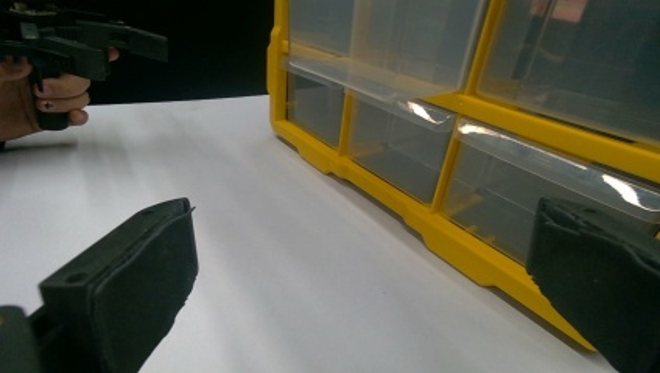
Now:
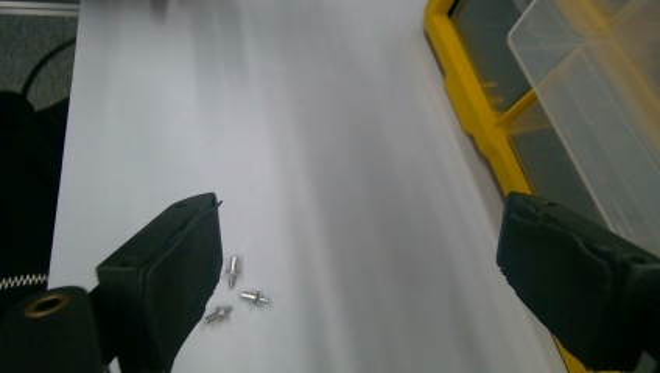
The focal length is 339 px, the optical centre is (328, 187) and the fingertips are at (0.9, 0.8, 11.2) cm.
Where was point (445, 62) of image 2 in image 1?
[294, 141]
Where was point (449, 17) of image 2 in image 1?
[287, 120]
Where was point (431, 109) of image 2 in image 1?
[295, 168]
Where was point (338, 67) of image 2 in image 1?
[213, 162]
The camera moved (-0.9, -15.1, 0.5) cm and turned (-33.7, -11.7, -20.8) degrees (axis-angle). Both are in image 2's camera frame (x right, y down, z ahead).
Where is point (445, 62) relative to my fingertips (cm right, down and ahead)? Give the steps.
Same point in image 1: (294, 141)
Lens distortion: small
Corrected for the turn = (294, 141) rotated by (33.7, 11.7, 20.8) degrees = (435, -107)
Disparity in y = -107 - 62 = -169 px
Pixels from centre = -107 - 187 = -294 px
Depth = (focal length * move down - pixels from centre * move ahead) / disparity = (339 * (-15.1) - (-294) * 0.5) / (-169) = (-5118.9 - (-147)) / (-169) = -4971.9 / (-169) = 29.4 cm
Right of the camera ≈ 10.3 cm
Down from the camera ≈ -10.9 cm
Offset = (right, down, depth) - fingertips = (10.3, -10.9, 29.4) - (0.9, 0.8, 11.2) = (9.4, -11.7, 18.2) cm
Between the fingers? no
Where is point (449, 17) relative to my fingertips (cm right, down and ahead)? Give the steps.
Same point in image 1: (287, 120)
Lens distortion: small
Corrected for the turn = (287, 120) rotated by (33.7, 11.7, 20.8) degrees = (439, -148)
Disparity in y = -148 - 17 = -165 px
Pixels from centre = -148 - 187 = -335 px
Depth = (focal length * move down - pixels from centre * move ahead) / disparity = (339 * (-15.1) - (-335) * 0.5) / (-165) = (-5118.9 - (-167.5)) / (-165) = -4951.4 / (-165) = 30.0 cm
Right of the camera ≈ 10.8 cm
Down from the camera ≈ -15.2 cm
Offset = (right, down, depth) - fingertips = (10.8, -15.2, 30.0) - (0.9, 0.8, 11.2) = (9.9, -16.0, 18.8) cm
Between the fingers? no
